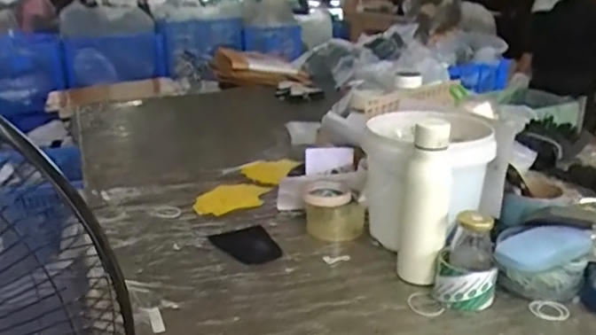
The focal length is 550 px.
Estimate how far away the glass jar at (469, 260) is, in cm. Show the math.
Opposite edges: (477, 211), (459, 310)
True size ≈ 14.2 cm
Apparent size = √((477 - 459)² + (310 - 211)²) = 101 px
Distance = focal length × true size / apparent size = 550 × 14.2 / 101 = 77.3 cm
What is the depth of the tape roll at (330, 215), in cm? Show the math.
Opposite edges: (305, 210), (365, 210)
True size ≈ 10.7 cm
Apparent size = 365 - 305 = 60 px
Distance = focal length × true size / apparent size = 550 × 10.7 / 60 = 98.1 cm
